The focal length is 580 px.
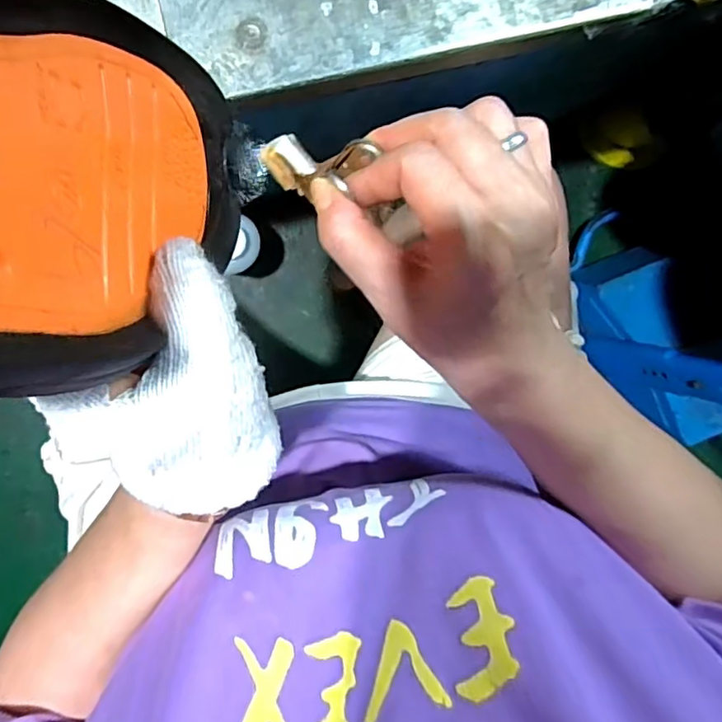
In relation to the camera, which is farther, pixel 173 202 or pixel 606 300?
pixel 606 300

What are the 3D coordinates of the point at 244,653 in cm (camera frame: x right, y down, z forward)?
(-4.6, 10.5, 23.6)

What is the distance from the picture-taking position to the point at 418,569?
0.263 m

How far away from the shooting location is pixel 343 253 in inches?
9.01

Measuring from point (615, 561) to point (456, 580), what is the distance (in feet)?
0.233

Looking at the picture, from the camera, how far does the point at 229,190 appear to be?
0.260 metres

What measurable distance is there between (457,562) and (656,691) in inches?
2.73

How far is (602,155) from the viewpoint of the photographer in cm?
112.2

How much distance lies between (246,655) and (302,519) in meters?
0.063

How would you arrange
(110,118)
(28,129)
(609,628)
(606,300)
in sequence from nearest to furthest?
(28,129)
(110,118)
(609,628)
(606,300)

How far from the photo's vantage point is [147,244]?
0.197 m

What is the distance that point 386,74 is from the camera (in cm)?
38.2

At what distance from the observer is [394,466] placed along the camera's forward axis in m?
0.380

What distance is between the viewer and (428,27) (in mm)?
359

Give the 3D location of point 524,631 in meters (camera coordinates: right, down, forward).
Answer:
(0.054, 0.090, 0.238)

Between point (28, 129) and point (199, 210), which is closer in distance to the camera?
point (28, 129)

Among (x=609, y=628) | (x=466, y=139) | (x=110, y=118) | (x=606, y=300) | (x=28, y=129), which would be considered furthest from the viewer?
(x=606, y=300)

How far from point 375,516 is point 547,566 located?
70mm

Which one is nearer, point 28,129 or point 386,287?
point 28,129

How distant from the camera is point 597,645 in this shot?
23.7 centimetres

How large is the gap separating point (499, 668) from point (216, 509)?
0.110 metres

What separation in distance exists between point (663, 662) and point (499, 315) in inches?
4.93

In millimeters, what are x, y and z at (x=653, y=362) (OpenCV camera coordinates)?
(366, -12, 839)
